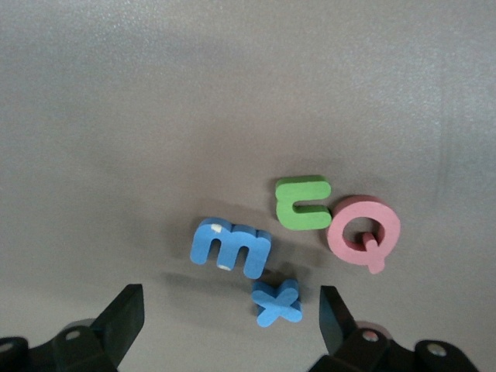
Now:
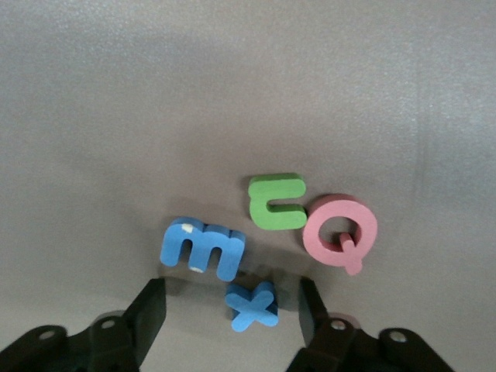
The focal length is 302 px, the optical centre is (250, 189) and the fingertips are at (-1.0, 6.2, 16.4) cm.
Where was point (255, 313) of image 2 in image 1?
[280, 309]
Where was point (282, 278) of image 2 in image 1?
[306, 276]
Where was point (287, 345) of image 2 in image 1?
[309, 340]
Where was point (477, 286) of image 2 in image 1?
out of view
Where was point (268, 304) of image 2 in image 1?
[293, 300]
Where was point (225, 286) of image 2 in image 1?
[250, 283]
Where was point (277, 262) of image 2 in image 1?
[301, 260]
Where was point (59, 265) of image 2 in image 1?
[93, 262]
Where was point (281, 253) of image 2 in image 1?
[305, 251]
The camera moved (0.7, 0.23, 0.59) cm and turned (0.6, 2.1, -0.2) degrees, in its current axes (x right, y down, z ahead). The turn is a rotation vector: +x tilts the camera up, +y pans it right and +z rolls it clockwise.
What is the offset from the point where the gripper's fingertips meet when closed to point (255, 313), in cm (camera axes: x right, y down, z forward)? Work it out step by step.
Match in image 1: (280, 309)
Lens distortion: small
With the camera's turn undone = (280, 309) rotated by (-0.6, -2.1, 0.2) degrees = (269, 312)
Disparity in x = 269 − 255 = 14 px
Pixels from centre = 269 − 250 = 19 px
Depth = (focal length × move right − pixels from centre × move ahead) ÷ disparity = (302 × 0.7 − 19 × 0.59) ÷ 14 = (211.4 − 11.21) ÷ 14 = 200.19 ÷ 14 = 14.3 cm
Right of the camera = (x − centre x) × depth ÷ focal length = (255 − 250) × 14.3 ÷ 302 = 0.2 cm
Down from the camera = (y − centre y) × depth ÷ focal length = (313 − 189) × 14.3 ÷ 302 = 5.9 cm
Offset = (right, down, depth) − fingertips = (0.2, 5.9, 14.3) − (-1.0, 6.2, 16.4) = (1.2, -0.3, -2.1) cm
Between the fingers? yes
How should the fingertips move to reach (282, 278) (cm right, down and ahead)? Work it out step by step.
Match in image 1: (306, 276)
Lens distortion: small
With the camera's turn undone = (306, 276) rotated by (-0.6, -2.1, 0.2) degrees = (294, 279)
Disparity in x = 294 − 282 = 12 px
Pixels from centre = 294 − 250 = 44 px
Depth = (focal length × move right − pixels from centre × move ahead) ÷ disparity = (302 × 0.7 − 44 × 0.59) ÷ 12 = (211.4 − 25.96) ÷ 12 = 185.44 ÷ 12 = 15.5 cm
Right of the camera = (x − centre x) × depth ÷ focal length = (282 − 250) × 15.5 ÷ 302 = 1.6 cm
Down from the camera = (y − centre y) × depth ÷ focal length = (278 − 189) × 15.5 ÷ 302 = 4.6 cm
Offset = (right, down, depth) − fingertips = (1.6, 4.6, 15.5) − (-1.0, 6.2, 16.4) = (2.6, -1.6, -0.9) cm
Between the fingers? maybe
